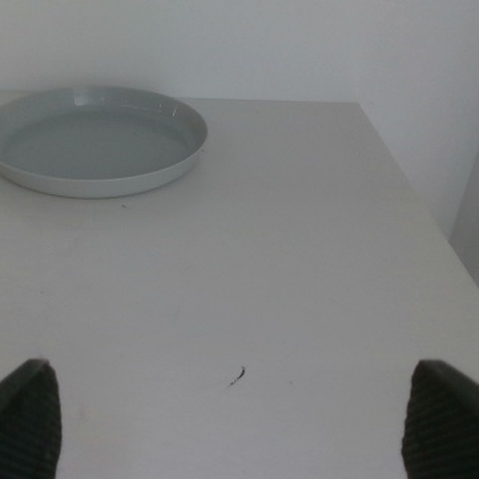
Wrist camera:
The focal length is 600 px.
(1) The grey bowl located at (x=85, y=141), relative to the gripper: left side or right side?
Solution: Pretty sure it's left.
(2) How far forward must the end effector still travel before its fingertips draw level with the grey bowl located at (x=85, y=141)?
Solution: The grey bowl located at (x=85, y=141): 16.5 inches.
